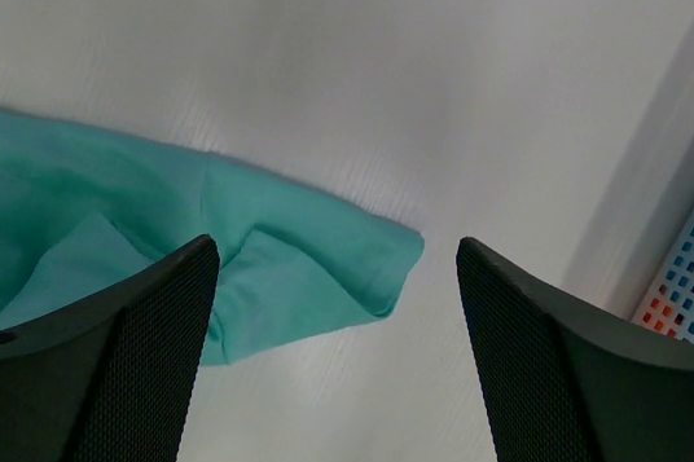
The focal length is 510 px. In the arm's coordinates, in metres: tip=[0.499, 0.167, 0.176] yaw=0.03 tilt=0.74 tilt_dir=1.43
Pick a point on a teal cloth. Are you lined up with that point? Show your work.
Teal cloth: pixel (52, 210)
Spot straight below the gripper: (300, 172)
Error right in the picture ≈ -0.137 m
Error up in the picture ≈ -0.018 m
Picture right, in the arm's axes = (cos(yaw), sin(yaw)) = (cos(0.03), sin(0.03)) = (1.000, 0.030)
Picture up, in the arm's axes = (-sin(yaw), cos(yaw)) = (-0.030, 1.000)
Move = error right × picture right + error up × picture up = -0.137 × (1.000, 0.030) + (-0.018) × (-0.030, 1.000) = (-0.136, -0.022) m
Goal = tip + move = (0.499, 0.167) + (-0.136, -0.022) = (0.363, 0.145) m
Distance to move = √((-0.136)² + (-0.022)²) = 0.138 m
Lined up (within 0.02 m)? 0.138 ≥ 0.02, so no
